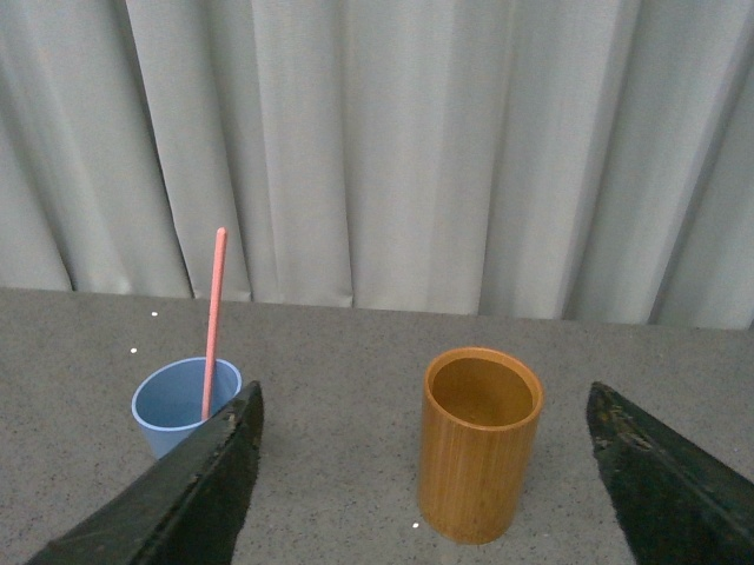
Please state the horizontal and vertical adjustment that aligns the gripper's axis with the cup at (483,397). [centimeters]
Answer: It's 7.5 centimeters right and 18.9 centimeters down.
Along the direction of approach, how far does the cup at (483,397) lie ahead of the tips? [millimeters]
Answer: Around 200 millimeters forward.
